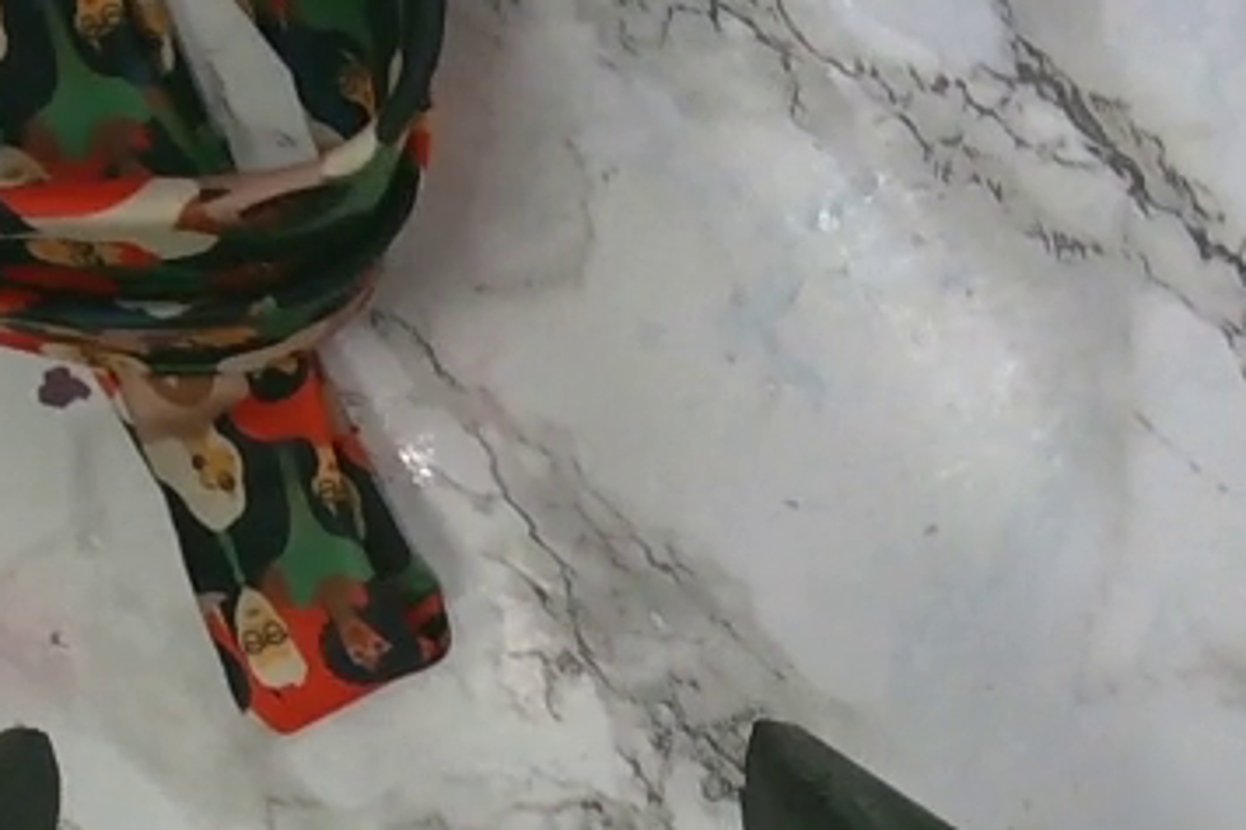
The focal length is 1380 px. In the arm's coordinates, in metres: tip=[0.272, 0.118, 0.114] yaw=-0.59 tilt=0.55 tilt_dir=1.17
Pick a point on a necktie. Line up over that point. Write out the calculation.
Necktie: pixel (106, 236)
Where the gripper would land: (484, 498)
Error right in the picture ~ -0.042 m
Error up in the picture ~ 0.052 m
Picture right, in the arm's axes = (cos(yaw), sin(yaw)) = (cos(-0.59), sin(-0.59)) = (0.831, -0.556)
Picture up, in the arm's axes = (-sin(yaw), cos(yaw)) = (0.556, 0.831)
Move = error right * picture right + error up * picture up = -0.042 * (0.831, -0.556) + 0.052 * (0.556, 0.831) = (-0.006, 0.067) m
New position = tip + move = (0.272, 0.118) + (-0.006, 0.067) = (0.266, 0.185) m
Distance to move = sqrt((-0.006)**2 + 0.067**2) = 0.067 m
Lined up to begin with (within 0.02 m)? 0.067 >= 0.02, so no
